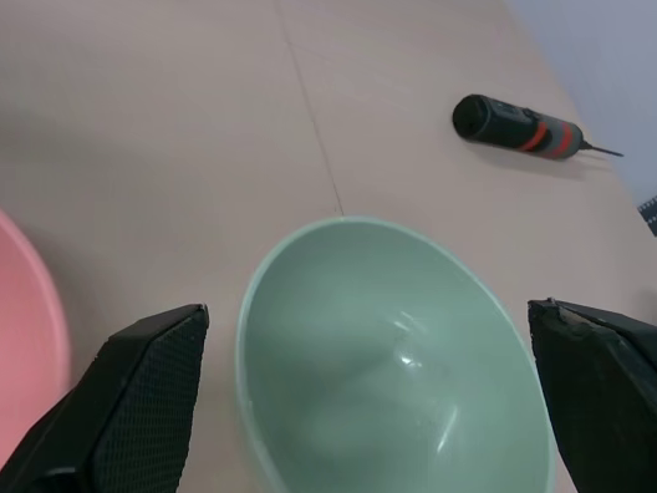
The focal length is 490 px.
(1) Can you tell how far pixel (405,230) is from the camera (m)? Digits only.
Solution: 0.217
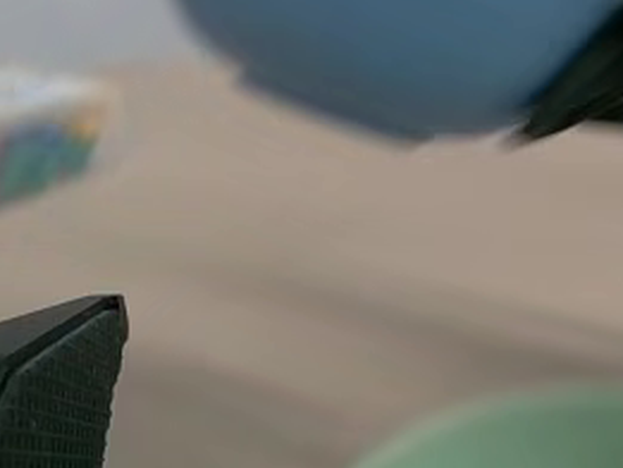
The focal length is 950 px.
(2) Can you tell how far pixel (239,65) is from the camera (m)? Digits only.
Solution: 0.249
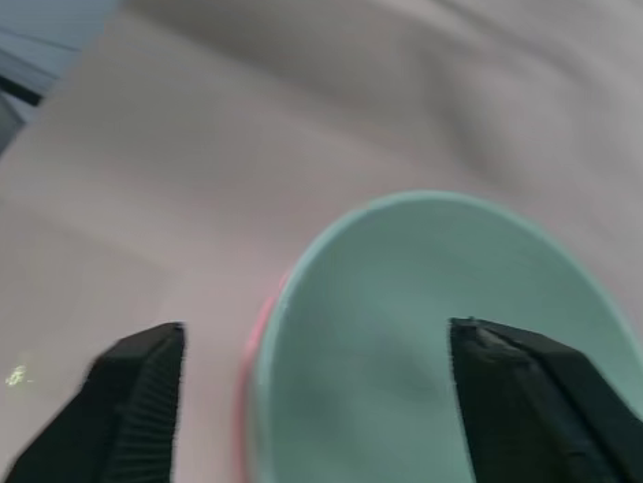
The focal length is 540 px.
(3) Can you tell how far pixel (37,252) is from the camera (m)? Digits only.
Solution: 0.177
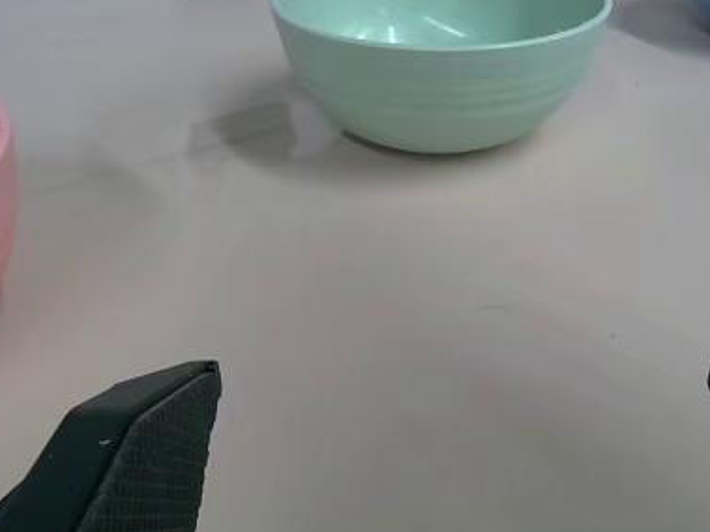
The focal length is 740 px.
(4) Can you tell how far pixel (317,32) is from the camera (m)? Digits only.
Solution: 0.276
